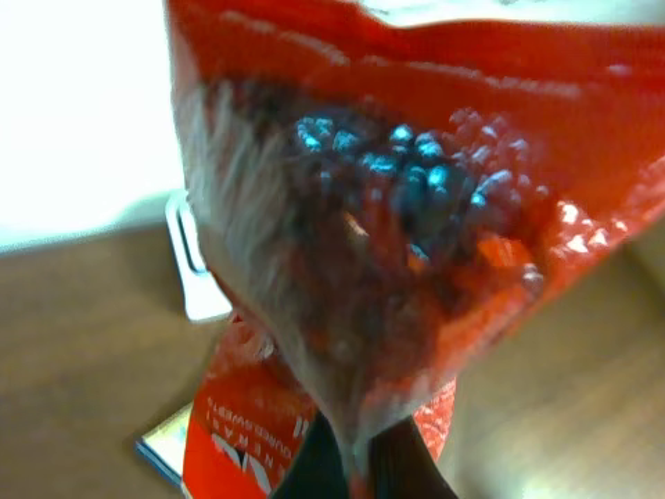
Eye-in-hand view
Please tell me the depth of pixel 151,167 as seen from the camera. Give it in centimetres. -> 49
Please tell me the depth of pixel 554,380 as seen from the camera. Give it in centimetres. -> 68
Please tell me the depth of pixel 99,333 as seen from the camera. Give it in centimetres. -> 51
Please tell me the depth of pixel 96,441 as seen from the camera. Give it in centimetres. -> 46
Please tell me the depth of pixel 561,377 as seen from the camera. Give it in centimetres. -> 69
